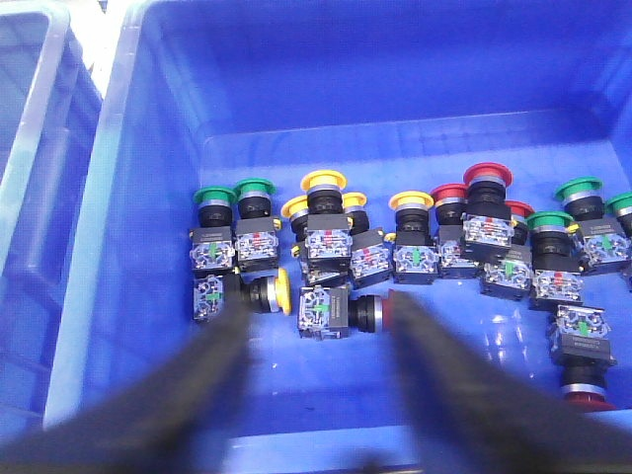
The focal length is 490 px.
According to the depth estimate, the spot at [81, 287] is 24.6cm from the camera.
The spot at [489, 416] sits 6.3cm from the camera.
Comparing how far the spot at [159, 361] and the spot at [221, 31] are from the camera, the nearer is the spot at [159, 361].
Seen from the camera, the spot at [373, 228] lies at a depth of 43.3cm.
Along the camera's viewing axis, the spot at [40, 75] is 32.1cm out.
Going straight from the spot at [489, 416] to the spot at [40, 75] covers 34.8cm.
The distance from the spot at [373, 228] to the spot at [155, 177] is 19.1cm.
